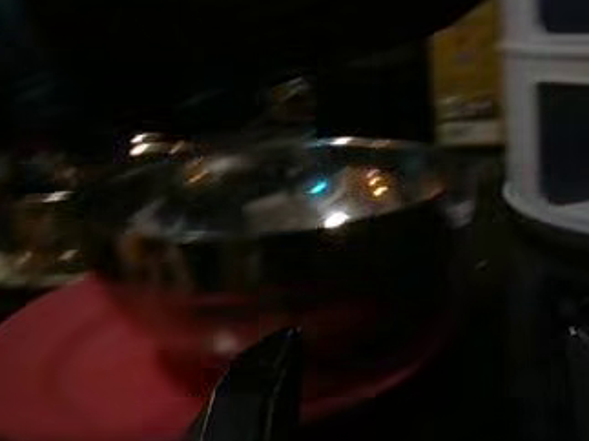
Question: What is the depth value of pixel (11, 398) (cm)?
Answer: 30.3

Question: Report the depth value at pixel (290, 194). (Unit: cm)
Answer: 36.6

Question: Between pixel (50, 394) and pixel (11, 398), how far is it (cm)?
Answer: 1.4

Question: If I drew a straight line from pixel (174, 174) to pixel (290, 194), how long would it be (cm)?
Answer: 5.7

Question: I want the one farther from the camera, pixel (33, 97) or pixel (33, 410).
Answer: pixel (33, 410)

